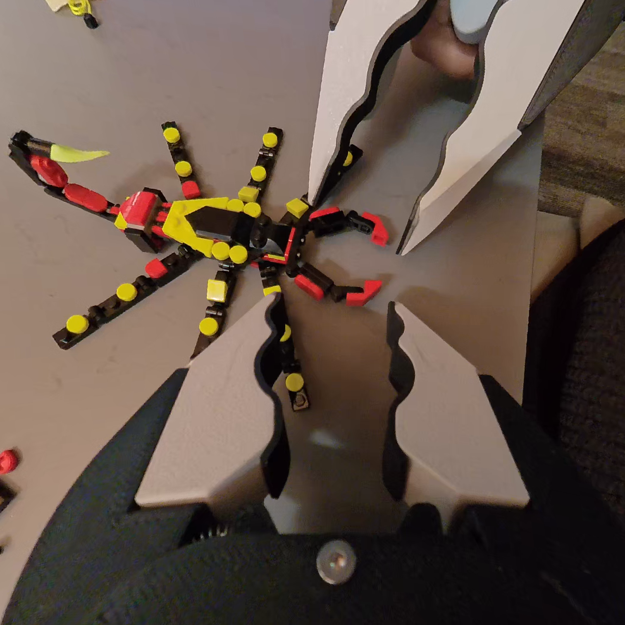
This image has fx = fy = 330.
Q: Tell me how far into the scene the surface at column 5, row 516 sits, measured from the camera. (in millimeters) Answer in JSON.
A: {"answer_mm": 138}
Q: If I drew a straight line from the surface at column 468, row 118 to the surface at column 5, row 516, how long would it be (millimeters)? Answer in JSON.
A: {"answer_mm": 237}
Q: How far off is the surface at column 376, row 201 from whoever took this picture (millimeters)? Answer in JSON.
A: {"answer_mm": 190}
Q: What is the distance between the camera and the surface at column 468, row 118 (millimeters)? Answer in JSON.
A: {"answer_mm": 128}
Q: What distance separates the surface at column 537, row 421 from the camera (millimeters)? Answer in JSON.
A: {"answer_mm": 148}
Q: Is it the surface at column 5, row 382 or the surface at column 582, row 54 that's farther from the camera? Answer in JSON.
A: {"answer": "surface at column 5, row 382"}
